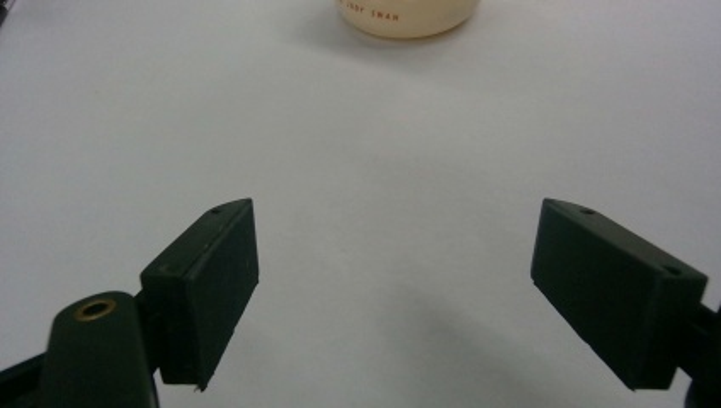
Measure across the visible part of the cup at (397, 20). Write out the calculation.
Real span ≈ 7.7 cm
Endpoints: (346, 20), (465, 20)
Span in the image = 465 - 346 = 119 px
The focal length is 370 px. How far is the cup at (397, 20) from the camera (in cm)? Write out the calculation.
Distance = focal length * real span / span in the image = 370 * 7.7 / 119 = 23.9 cm
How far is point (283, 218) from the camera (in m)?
0.170
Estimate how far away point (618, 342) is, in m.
0.073
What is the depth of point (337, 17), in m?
0.268
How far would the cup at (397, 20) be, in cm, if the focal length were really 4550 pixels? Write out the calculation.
Distance = focal length * real span / span in the image = 4550 * 7.7 / 119 = 294.4 cm
